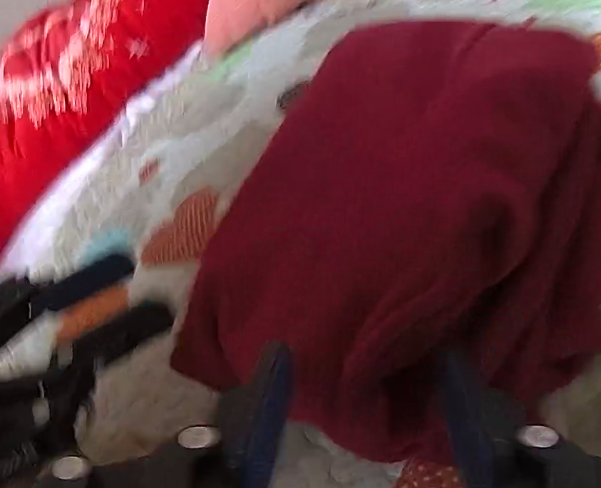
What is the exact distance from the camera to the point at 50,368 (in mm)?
140

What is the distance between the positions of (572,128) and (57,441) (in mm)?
244

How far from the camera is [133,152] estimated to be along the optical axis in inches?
21.68

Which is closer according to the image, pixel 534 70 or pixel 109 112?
pixel 534 70

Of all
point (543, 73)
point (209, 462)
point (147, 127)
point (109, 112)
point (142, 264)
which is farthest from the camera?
point (109, 112)

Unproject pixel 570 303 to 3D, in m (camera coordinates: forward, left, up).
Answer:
(0.148, -0.105, -0.024)

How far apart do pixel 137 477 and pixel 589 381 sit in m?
0.164

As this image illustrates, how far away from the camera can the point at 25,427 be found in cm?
11.6

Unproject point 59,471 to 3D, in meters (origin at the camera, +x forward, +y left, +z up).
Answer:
(0.068, 0.049, -0.043)

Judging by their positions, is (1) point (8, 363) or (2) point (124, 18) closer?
(1) point (8, 363)

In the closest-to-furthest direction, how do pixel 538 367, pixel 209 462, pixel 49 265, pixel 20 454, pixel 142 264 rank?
pixel 209 462
pixel 20 454
pixel 538 367
pixel 142 264
pixel 49 265

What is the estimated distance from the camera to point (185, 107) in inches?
21.73

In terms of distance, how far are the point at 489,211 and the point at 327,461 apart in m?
0.132

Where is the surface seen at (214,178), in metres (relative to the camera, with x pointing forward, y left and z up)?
(0.391, 0.079, 0.059)

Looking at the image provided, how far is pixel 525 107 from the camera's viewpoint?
17.0 centimetres

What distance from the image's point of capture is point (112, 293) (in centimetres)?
37.3

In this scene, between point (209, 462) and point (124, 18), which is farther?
point (124, 18)

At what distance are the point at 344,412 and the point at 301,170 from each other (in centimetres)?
13.2

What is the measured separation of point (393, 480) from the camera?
6.48 inches

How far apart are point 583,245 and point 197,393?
0.224 m

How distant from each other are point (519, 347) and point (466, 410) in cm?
7.7

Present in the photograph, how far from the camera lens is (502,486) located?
64 millimetres

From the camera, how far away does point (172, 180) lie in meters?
0.438
